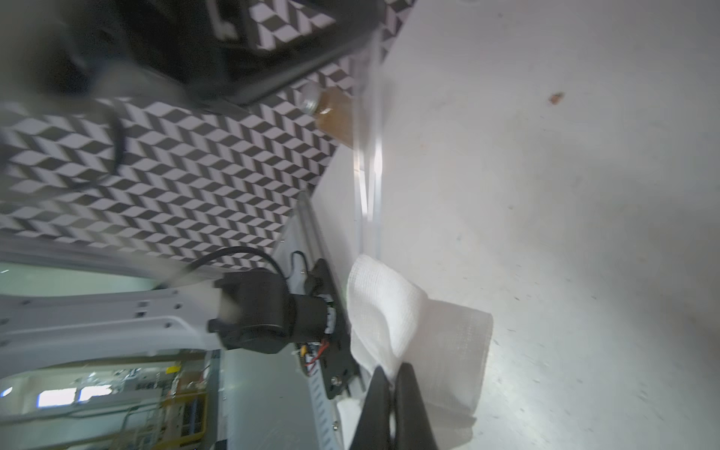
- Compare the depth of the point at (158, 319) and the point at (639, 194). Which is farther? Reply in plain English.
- My answer is the point at (158, 319).
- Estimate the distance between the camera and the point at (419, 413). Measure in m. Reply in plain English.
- 0.066m from the camera.
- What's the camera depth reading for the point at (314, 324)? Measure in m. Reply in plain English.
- Around 0.341m.
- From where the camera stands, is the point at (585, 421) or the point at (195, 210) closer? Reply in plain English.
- The point at (585, 421) is closer.
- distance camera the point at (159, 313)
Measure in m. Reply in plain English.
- Its depth is about 0.256m.
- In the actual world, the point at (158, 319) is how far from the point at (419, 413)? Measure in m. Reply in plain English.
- About 0.301m, straight-line.
